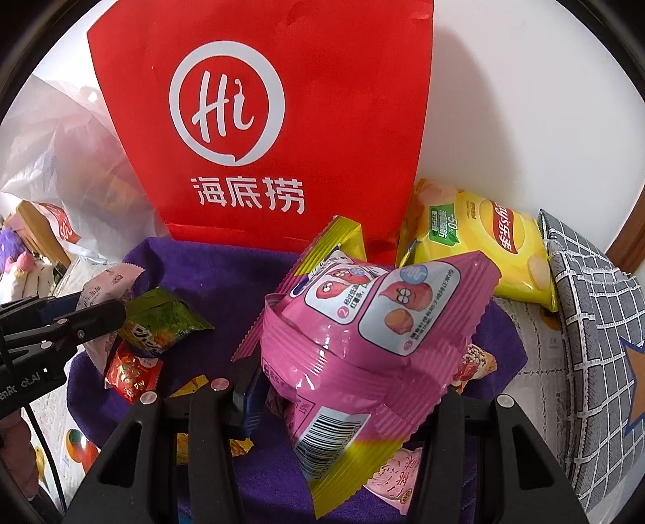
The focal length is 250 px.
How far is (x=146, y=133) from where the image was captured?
0.125m

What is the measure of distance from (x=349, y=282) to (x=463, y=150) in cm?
23.4

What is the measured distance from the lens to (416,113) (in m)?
0.094

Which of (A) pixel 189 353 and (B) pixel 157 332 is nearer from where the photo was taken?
(B) pixel 157 332

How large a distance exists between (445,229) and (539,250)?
4.73 inches

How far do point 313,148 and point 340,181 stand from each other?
0.082 feet

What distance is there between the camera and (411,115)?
0.096 m

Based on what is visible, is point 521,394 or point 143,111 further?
point 521,394

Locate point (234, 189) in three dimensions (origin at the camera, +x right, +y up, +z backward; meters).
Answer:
(-0.066, 0.060, -0.159)

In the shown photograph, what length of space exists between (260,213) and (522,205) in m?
0.306

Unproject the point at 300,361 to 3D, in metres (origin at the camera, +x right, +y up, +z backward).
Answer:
(-0.008, -0.025, -0.068)

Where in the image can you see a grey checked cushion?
(596, 343)

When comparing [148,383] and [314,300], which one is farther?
[148,383]

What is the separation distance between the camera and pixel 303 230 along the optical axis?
17.5 centimetres

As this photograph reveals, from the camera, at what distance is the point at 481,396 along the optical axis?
0.123m

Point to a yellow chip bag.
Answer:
(483, 246)

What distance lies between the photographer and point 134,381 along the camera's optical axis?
0.140 m

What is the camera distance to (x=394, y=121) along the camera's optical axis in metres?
0.100

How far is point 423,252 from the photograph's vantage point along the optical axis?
186 millimetres
